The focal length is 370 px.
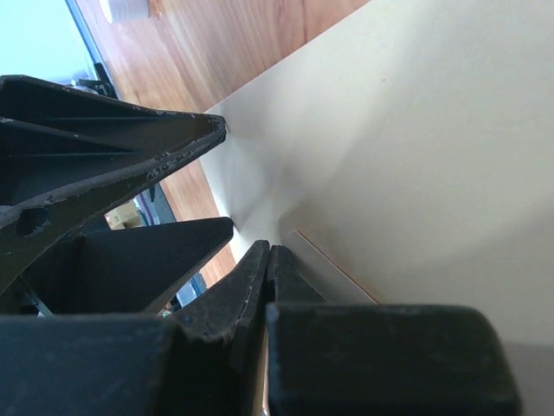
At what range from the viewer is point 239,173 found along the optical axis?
0.553 ft

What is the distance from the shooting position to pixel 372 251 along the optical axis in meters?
0.098

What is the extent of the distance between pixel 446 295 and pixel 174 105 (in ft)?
0.661

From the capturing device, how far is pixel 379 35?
0.220 ft

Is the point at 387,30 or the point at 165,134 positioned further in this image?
the point at 165,134

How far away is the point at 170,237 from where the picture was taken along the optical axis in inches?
7.77

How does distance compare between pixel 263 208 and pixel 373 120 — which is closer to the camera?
pixel 373 120

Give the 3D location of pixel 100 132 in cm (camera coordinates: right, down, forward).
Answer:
(-6.7, -2.9, 14.2)

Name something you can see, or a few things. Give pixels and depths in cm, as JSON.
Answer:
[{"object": "envelope", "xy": [485, 172], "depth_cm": 5.9}]

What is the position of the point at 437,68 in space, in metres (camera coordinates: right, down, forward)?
(0.026, -0.023, 0.059)

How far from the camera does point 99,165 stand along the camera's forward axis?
0.424ft

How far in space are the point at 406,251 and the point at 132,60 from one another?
293 millimetres

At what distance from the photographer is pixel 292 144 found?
11.3 centimetres

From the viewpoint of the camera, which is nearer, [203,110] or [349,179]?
[349,179]

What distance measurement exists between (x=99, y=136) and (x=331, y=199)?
3.65 inches

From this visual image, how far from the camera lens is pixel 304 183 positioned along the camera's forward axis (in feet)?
0.381

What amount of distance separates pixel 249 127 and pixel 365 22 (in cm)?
7.3

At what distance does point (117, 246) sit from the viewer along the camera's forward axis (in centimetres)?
19.4
